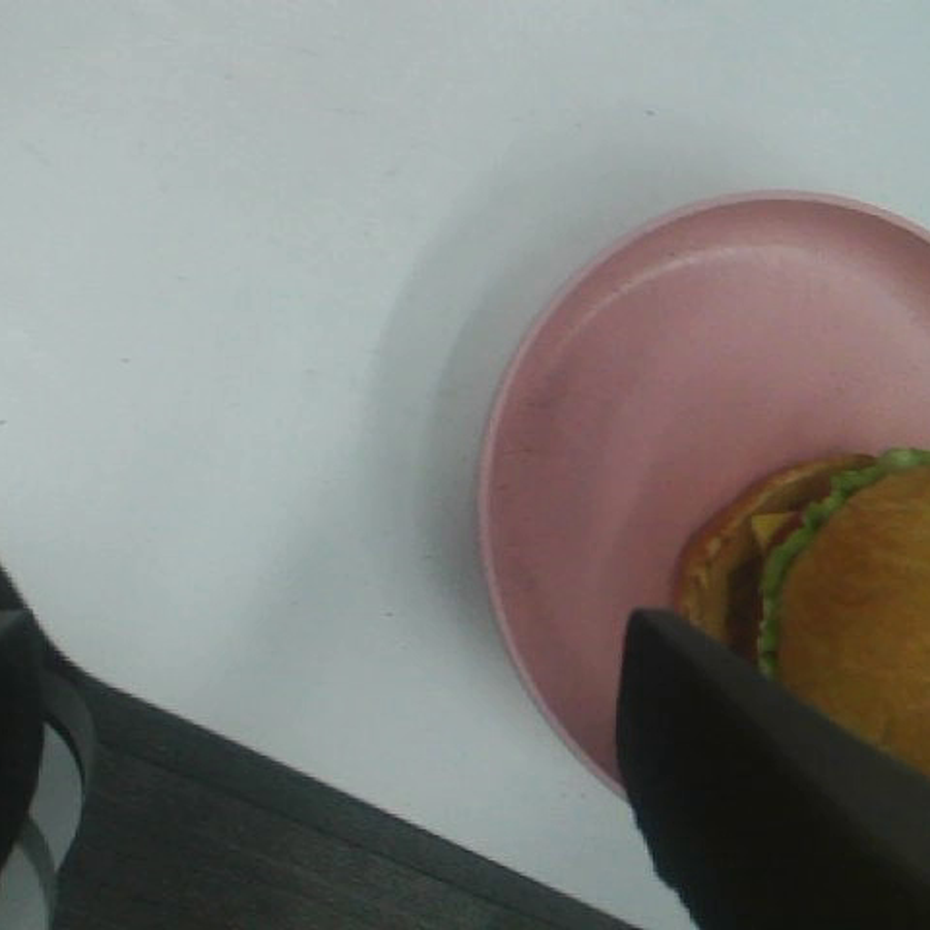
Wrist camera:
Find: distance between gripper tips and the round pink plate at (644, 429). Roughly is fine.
My estimate: 0.23 metres.

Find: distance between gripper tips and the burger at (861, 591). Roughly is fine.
My estimate: 0.19 metres.

